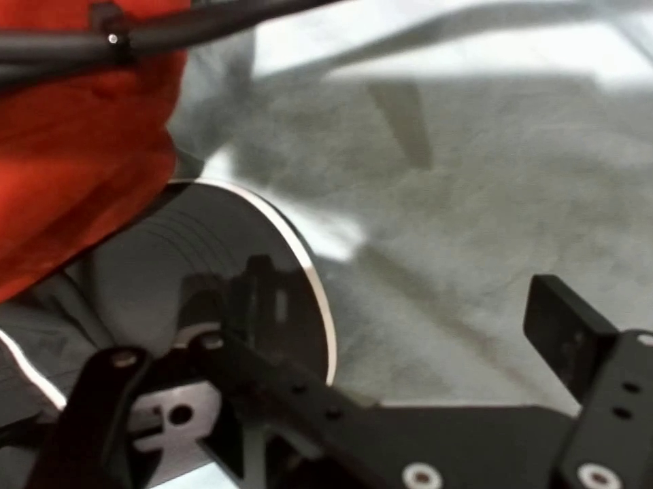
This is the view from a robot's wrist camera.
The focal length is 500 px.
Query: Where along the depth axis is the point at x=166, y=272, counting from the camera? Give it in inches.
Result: around 7.7 in
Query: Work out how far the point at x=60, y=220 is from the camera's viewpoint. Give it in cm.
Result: around 13.8 cm
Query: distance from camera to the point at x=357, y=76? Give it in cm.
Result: around 20.7 cm
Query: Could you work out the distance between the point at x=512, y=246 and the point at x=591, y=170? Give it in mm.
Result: around 44 mm
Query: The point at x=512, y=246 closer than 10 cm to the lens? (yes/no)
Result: no
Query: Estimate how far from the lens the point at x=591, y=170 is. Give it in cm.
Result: around 21.1 cm
